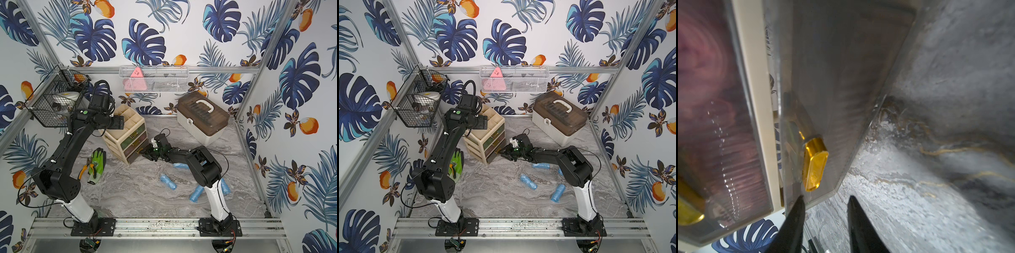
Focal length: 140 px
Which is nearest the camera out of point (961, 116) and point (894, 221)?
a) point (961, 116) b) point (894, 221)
a) point (961, 116)
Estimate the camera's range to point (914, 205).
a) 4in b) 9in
a) 4in
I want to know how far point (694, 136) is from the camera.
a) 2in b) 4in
a) 2in
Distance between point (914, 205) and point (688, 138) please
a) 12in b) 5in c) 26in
b) 5in
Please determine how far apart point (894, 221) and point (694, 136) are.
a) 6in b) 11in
a) 6in
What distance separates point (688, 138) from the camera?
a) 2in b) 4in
a) 2in
